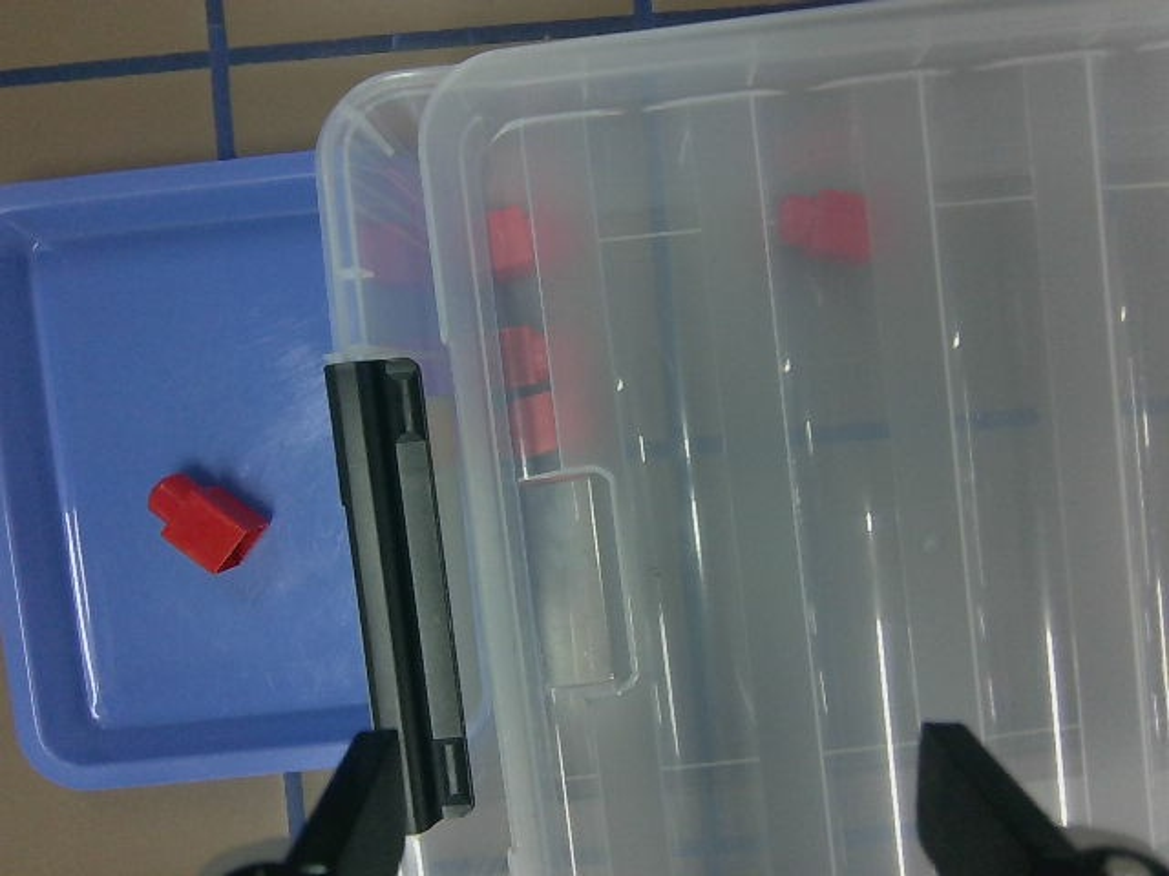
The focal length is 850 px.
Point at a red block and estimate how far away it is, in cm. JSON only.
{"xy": [212, 528], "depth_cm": 45.5}
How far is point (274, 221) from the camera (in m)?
0.470
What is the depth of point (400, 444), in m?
0.307
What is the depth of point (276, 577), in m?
0.483
